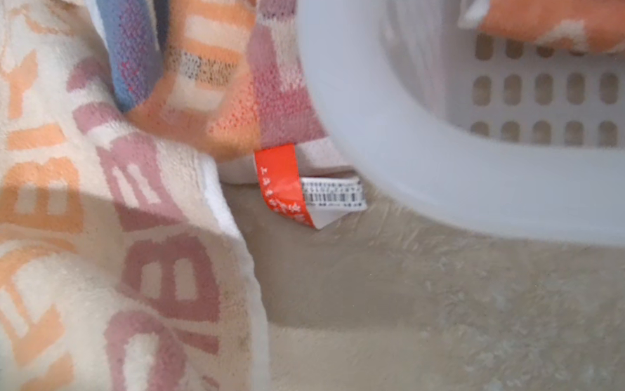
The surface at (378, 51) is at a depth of 8.5 cm.
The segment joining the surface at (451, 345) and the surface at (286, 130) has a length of 9.3 cm.
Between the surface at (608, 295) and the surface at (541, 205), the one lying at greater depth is the surface at (608, 295).
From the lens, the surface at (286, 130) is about 17.9 cm away.
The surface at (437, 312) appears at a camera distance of 17.8 cm.
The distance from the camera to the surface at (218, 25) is 18.5 cm.
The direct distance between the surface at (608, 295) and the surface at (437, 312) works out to 5.3 cm.
